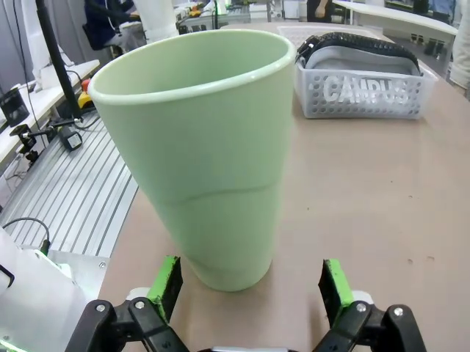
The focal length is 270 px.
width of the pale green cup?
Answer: Something like 6.9 centimeters.
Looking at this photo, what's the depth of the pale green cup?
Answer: 8.5 centimeters or so.
